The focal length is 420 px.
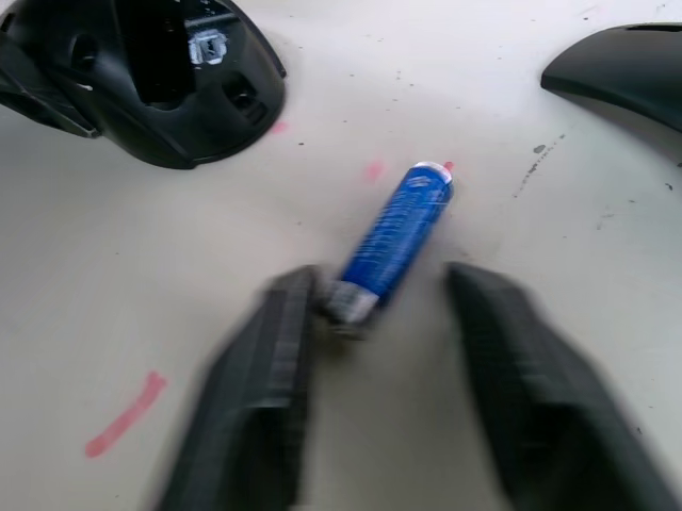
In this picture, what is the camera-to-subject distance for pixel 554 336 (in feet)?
0.224

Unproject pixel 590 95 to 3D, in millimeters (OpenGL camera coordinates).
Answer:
(76, 47, -126)

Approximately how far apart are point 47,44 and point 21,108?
0.087ft

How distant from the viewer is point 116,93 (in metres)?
0.119

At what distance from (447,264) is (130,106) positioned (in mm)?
100

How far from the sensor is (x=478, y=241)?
0.111m

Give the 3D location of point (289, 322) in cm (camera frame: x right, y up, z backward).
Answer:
(-0.9, -1.2, -7.1)

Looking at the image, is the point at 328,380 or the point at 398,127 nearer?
the point at 328,380

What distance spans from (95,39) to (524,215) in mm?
131

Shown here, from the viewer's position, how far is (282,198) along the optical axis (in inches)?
4.97

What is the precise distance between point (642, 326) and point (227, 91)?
12.9cm

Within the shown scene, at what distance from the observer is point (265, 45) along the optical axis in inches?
5.66

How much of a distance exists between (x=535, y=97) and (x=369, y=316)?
96 mm

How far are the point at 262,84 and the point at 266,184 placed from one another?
0.035m

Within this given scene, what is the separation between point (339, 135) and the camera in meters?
0.138

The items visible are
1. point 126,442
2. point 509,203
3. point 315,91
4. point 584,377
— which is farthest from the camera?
point 315,91

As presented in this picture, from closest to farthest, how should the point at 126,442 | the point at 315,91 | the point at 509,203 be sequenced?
the point at 126,442
the point at 509,203
the point at 315,91

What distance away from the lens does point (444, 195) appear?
0.367 feet

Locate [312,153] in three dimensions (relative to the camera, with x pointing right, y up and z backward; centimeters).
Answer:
(-1.0, 3.1, -13.4)

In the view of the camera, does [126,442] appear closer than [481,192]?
Yes

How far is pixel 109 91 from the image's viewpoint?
119mm

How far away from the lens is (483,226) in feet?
0.373

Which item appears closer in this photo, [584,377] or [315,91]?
[584,377]
